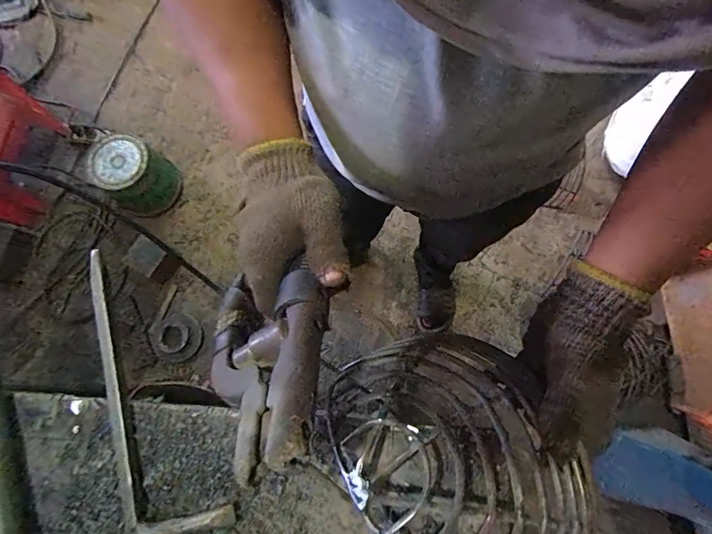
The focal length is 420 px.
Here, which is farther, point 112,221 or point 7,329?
point 112,221

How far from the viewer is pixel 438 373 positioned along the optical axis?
31.8 cm

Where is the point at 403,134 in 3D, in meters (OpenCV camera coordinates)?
(0.035, -0.095, 0.297)

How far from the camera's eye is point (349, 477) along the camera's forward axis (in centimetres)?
27.1

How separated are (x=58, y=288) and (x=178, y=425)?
1.188m

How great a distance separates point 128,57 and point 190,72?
9.12 inches

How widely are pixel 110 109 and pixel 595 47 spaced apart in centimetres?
158.7

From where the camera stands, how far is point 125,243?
132.9 cm

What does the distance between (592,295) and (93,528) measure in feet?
1.340

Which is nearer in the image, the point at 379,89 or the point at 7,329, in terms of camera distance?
the point at 379,89

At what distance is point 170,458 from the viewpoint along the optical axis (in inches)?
12.39

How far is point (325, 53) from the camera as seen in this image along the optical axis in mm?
295

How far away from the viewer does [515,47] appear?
0.219 m

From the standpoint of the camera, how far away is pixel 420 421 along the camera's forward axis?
30.4 cm

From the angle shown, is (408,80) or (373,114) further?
(373,114)

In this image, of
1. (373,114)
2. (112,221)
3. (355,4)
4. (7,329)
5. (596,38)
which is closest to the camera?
(596,38)

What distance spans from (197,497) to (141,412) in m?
0.076

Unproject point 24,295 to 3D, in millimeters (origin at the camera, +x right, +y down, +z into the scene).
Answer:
(-930, 81, 1216)

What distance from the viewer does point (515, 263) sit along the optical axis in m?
1.255

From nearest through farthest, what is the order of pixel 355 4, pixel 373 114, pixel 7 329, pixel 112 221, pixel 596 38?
pixel 596 38 → pixel 355 4 → pixel 373 114 → pixel 7 329 → pixel 112 221

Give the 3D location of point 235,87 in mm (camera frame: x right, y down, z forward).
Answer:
(-404, -612, 1438)

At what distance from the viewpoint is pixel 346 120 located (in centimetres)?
32.2

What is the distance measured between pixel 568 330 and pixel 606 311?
31mm
